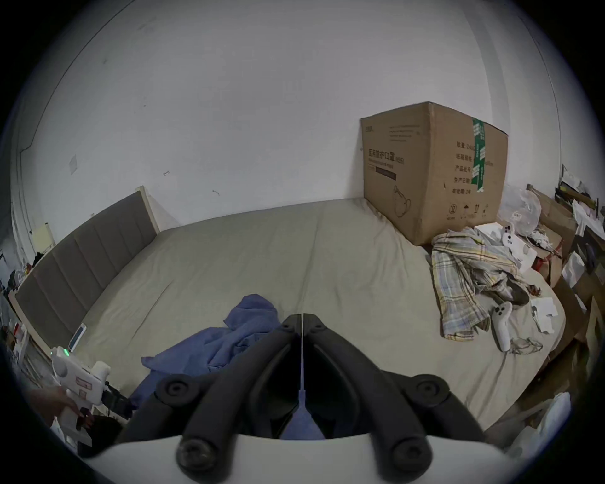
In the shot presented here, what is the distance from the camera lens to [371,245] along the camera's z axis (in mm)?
602

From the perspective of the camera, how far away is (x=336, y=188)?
3.485ft

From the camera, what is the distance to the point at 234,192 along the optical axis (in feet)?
3.388

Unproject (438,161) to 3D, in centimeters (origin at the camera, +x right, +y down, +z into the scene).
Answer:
(42.5, -25.4, 41.7)

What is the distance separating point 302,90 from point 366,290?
102.2 cm

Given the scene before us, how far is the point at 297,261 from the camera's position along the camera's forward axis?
0.577m

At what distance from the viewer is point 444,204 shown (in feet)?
1.604

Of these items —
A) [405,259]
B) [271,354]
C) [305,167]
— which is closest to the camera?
[271,354]

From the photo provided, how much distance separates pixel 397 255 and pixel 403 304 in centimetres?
20.7

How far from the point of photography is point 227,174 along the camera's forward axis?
97.2cm

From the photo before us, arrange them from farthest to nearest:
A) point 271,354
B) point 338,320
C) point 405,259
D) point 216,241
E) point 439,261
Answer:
1. point 216,241
2. point 405,259
3. point 439,261
4. point 338,320
5. point 271,354

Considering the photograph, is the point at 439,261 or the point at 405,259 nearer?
the point at 439,261

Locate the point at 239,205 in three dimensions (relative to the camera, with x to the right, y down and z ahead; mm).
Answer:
(-397, -235, 1076)

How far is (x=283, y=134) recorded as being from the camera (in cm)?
88.2

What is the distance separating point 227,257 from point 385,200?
744mm

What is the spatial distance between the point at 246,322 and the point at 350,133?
41.19 inches

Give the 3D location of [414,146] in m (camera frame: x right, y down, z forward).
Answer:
(0.379, -0.326, 0.474)

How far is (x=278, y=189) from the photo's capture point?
3.421ft

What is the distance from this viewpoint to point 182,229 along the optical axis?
1.014 meters

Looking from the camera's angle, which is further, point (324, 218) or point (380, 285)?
point (324, 218)

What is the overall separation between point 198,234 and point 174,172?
0.490 metres

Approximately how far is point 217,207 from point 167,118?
0.712 meters

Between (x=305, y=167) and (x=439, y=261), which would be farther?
(x=305, y=167)
